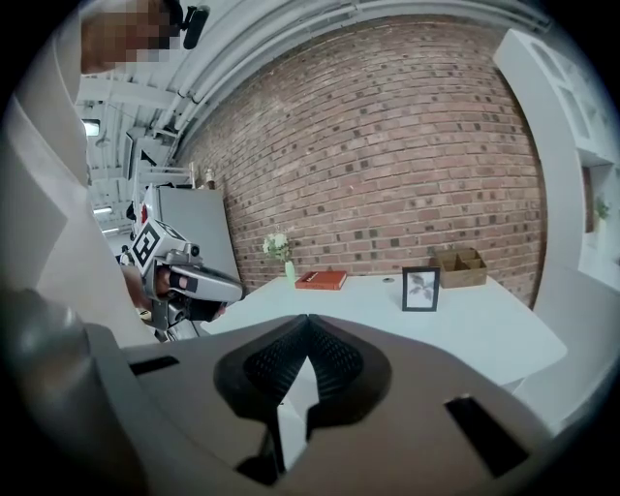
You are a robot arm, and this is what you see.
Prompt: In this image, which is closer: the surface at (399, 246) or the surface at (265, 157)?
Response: surface at (399, 246)

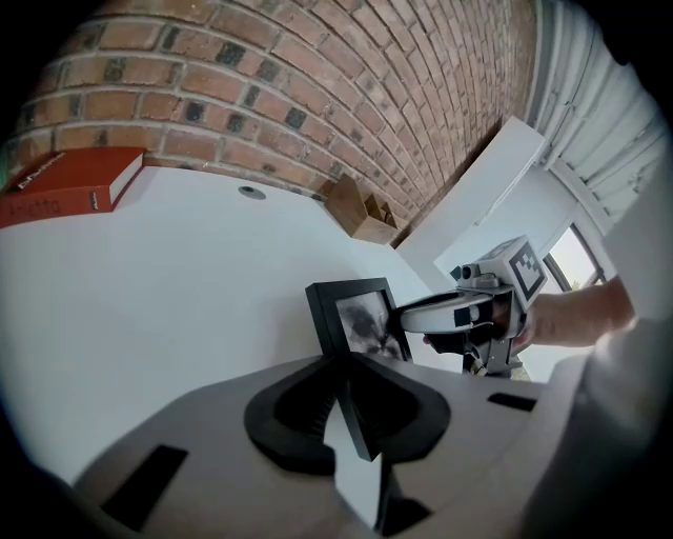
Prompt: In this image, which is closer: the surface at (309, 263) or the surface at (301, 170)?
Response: surface at (309, 263)

